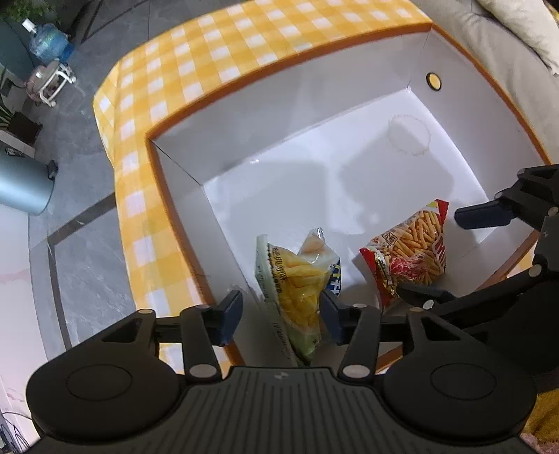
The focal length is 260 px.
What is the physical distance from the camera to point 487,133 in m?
0.19

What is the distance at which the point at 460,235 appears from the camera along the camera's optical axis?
23.1 cm

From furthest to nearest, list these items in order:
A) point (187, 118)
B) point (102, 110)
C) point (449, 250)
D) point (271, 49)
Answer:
point (102, 110), point (271, 49), point (449, 250), point (187, 118)

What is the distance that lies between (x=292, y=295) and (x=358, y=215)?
122 mm

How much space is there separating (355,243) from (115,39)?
177.8cm

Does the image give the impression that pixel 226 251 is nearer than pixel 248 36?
Yes

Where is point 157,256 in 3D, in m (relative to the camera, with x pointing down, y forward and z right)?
(0.025, 0.265, -0.137)

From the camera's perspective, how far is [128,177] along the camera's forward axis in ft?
0.96

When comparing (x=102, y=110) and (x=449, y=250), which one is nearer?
(x=449, y=250)

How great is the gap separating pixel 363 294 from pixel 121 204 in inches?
11.81

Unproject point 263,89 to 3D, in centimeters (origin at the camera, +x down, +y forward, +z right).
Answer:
(-11.5, 18.4, -1.4)

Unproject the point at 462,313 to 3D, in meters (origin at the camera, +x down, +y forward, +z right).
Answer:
(0.035, 0.092, 0.081)

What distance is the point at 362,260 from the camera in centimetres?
24.2

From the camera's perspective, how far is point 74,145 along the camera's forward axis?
851 mm

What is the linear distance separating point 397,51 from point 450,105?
3.43 inches

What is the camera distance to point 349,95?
0.792 feet

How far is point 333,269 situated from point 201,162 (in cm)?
15.6

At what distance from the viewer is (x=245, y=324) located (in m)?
0.18

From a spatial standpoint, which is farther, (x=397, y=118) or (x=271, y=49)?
(x=271, y=49)

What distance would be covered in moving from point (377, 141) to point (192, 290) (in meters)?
0.25

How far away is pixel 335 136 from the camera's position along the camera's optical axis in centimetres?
26.7

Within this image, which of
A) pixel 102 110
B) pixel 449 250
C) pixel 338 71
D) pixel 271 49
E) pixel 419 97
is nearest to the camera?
pixel 338 71

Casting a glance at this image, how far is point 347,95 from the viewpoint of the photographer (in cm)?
23.9
